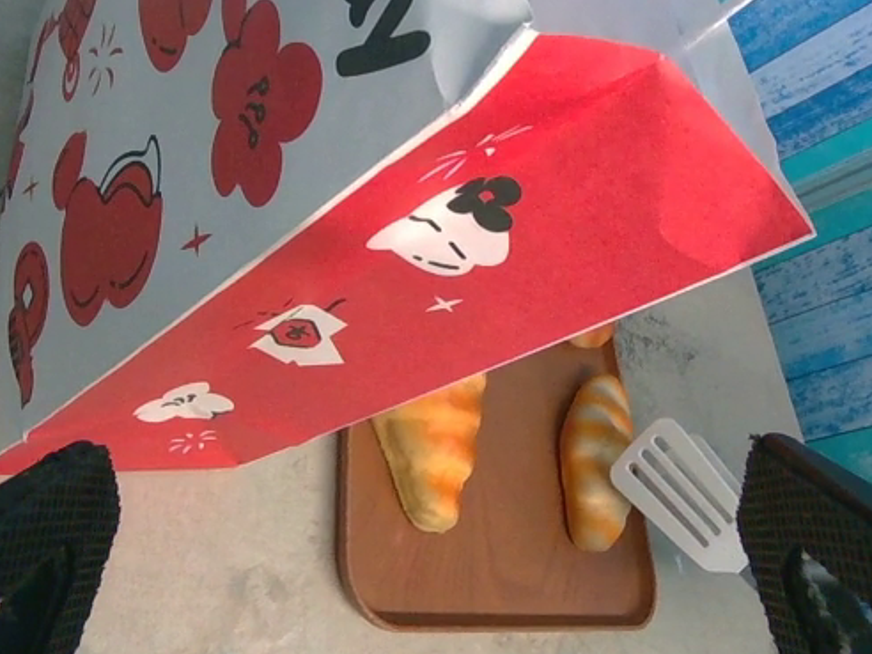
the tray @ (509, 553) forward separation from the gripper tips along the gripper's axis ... 8.2 in
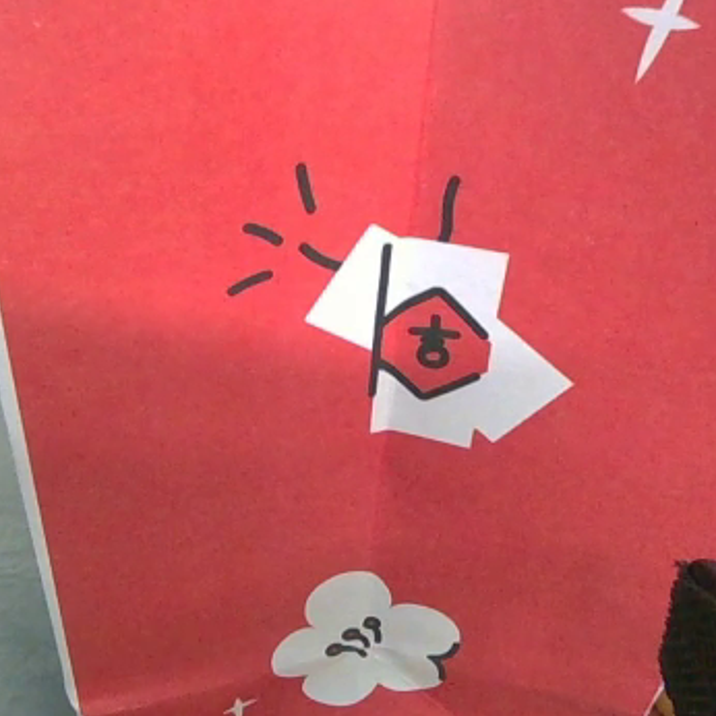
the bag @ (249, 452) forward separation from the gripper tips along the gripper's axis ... 1.1 in
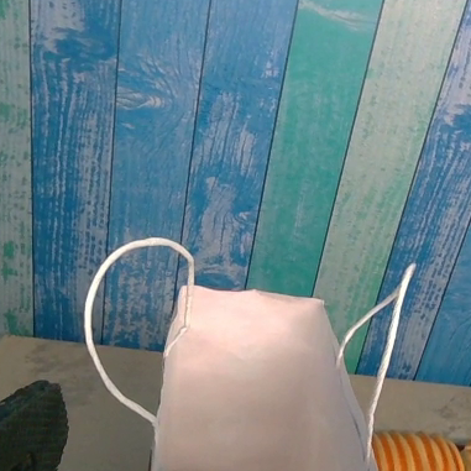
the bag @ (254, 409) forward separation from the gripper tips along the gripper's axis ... 9.4 in
